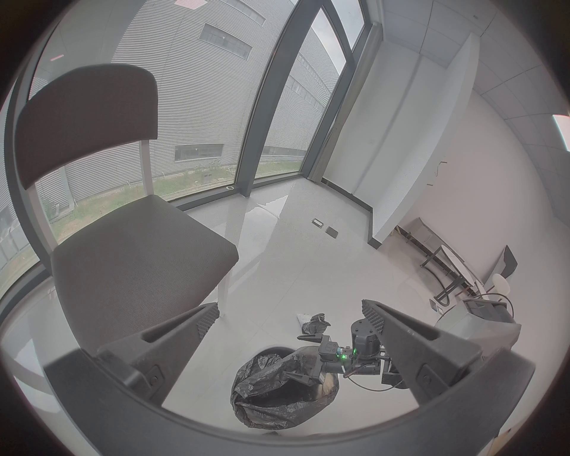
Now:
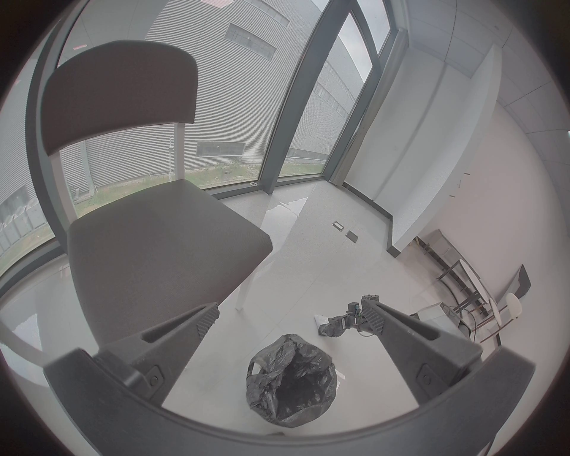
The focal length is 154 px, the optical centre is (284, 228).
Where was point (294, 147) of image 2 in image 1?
[272, 145]
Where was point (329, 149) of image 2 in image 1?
[307, 145]
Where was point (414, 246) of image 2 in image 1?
[395, 235]
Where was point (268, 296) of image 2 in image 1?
[250, 299]
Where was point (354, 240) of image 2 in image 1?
[335, 236]
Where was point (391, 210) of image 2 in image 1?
[371, 202]
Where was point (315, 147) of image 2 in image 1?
[293, 144]
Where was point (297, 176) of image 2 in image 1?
[275, 175]
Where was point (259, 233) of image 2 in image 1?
[224, 245]
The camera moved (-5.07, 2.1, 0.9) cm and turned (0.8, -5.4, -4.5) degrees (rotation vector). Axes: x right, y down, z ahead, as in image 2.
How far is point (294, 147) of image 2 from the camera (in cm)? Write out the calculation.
Match in image 1: (272, 145)
Lens distortion: too large to triangulate
Depth by eye: about 147.0 cm
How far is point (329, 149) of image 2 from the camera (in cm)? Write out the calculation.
Match in image 1: (307, 145)
Lens distortion: too large to triangulate
Depth by eye: about 211.5 cm
